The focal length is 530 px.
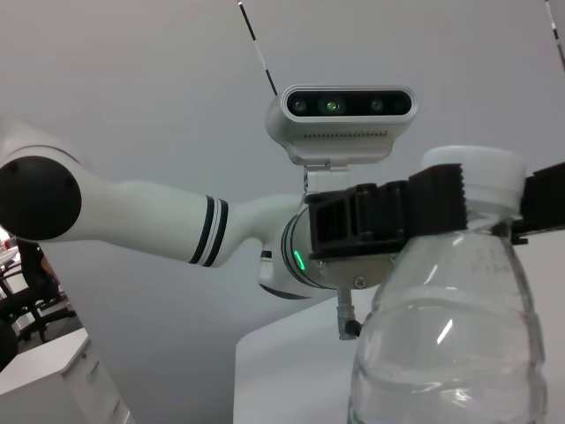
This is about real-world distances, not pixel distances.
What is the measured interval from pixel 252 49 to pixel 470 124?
13.36 inches

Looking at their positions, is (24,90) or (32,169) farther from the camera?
(24,90)

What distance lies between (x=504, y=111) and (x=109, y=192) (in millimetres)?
605

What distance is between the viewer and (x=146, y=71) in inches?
29.61

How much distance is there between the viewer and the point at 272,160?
0.792 m

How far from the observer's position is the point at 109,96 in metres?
0.756

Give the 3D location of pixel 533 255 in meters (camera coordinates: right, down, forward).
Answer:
(0.319, 0.055, 0.701)

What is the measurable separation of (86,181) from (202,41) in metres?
0.390

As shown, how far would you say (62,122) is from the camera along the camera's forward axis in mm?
759

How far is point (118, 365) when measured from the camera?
2.763 ft

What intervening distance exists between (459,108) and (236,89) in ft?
1.081

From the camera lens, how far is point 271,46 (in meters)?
0.758

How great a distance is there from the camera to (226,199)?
801 millimetres

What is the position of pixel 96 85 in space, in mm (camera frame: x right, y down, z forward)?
(-267, -179, 752)

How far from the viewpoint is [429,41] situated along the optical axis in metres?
0.770

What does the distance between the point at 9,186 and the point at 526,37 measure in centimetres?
70.3

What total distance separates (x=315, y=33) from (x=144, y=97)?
0.847 feet

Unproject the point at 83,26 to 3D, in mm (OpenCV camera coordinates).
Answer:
(-278, -253, 733)

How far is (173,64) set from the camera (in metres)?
0.752

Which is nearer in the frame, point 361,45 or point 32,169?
point 32,169

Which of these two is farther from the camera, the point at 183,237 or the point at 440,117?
the point at 440,117
